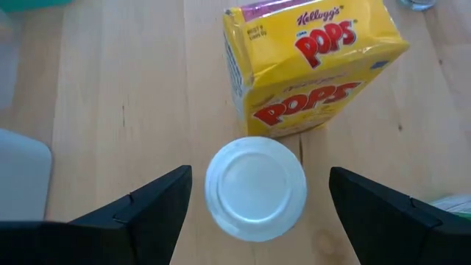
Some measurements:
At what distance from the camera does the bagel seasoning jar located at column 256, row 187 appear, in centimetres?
10.1 centimetres
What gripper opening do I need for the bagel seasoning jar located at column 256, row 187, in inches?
1.7 inches
